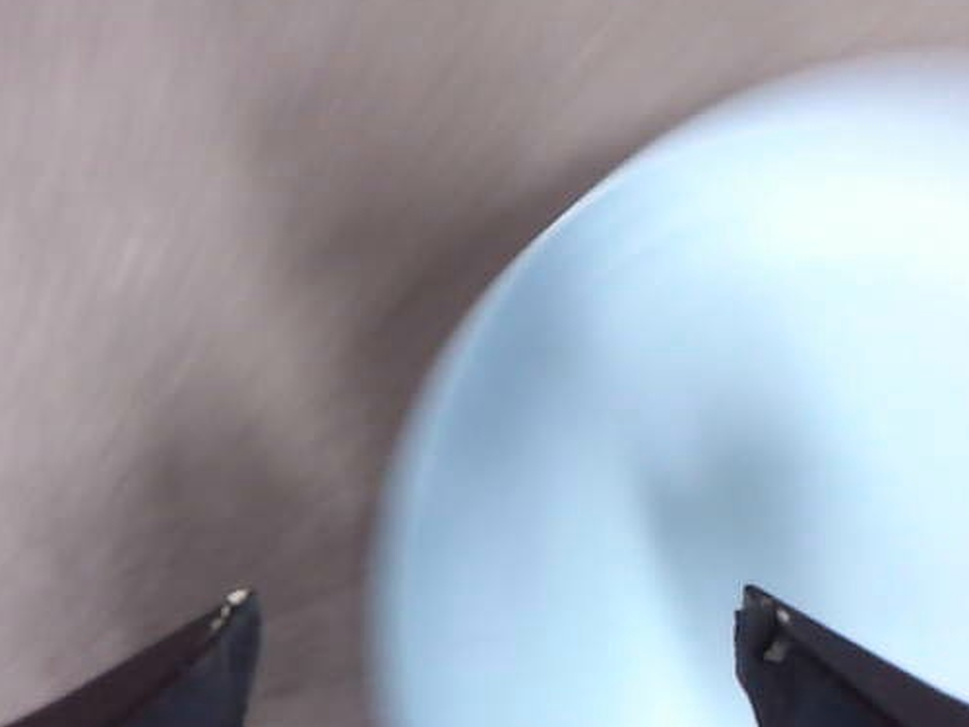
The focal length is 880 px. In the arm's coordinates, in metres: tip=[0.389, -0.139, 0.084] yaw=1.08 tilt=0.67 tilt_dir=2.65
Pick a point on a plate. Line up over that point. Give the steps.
Plate: at (776, 499)
Spot straight below the gripper: (502, 653)
Offset right in the picture ≈ 0.064 m
Offset up in the picture ≈ 0.034 m
Picture right, in the arm's axes = (cos(yaw), sin(yaw)) = (cos(1.08), sin(1.08)) = (0.471, 0.882)
Picture up, in the arm's axes = (-sin(yaw), cos(yaw)) = (-0.882, 0.471)
Move = offset right × picture right + offset up × picture up = 0.064 × (0.471, 0.882) + 0.034 × (-0.882, 0.471) = (0.000, 0.072) m
New position = tip + move = (0.389, -0.139) + (0.000, 0.072) = (0.389, -0.067) m
Length of the move = √(0.000² + 0.072²) = 0.072 m
Lined up before moving (within 0.02 m)? 0.072 ≥ 0.02, so no
